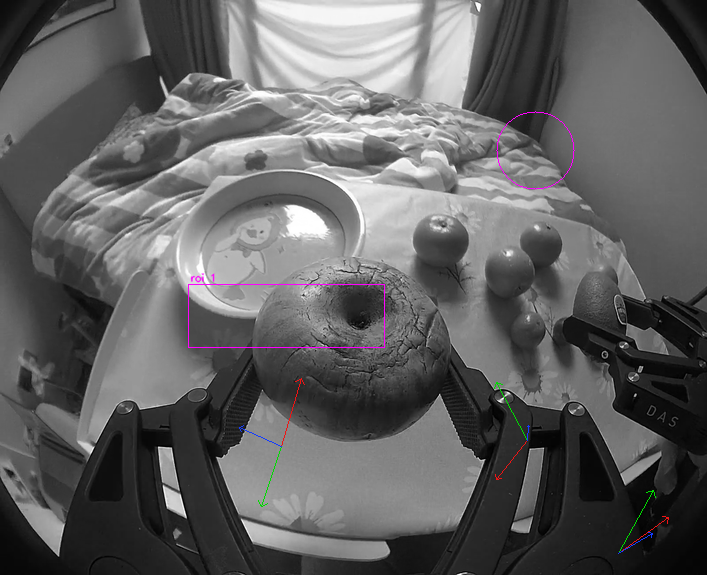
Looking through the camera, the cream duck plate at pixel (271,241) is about 0.284 m away.
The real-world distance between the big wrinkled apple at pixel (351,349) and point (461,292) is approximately 0.220 m.
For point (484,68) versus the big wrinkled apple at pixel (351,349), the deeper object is point (484,68).
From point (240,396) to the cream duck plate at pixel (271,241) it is 0.225 m.
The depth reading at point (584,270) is 0.289 m.
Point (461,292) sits 0.263 m from the camera.
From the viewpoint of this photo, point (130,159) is 0.582 m away.
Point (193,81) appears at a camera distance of 0.750 m.
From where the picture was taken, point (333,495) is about 0.150 m away.
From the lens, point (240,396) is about 0.077 m away.
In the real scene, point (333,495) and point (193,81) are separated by 1.257 m, point to point.
